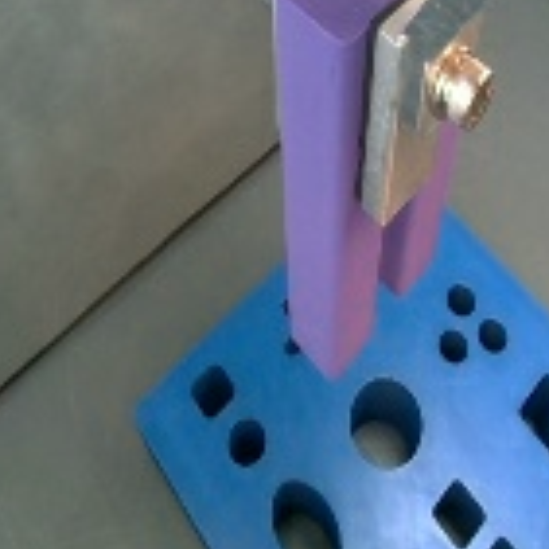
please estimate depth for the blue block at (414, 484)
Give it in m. Around 0.341 meters.
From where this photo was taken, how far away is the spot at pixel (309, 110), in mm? About 132 millimeters from the camera.
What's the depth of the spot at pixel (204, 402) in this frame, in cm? Roughly 39.4 centimeters.
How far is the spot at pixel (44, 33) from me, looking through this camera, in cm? The camera is 42.0 centimeters from the spot at pixel (44, 33).
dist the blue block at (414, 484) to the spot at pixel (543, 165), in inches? roughly 10.1 inches
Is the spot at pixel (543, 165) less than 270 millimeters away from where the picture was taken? No
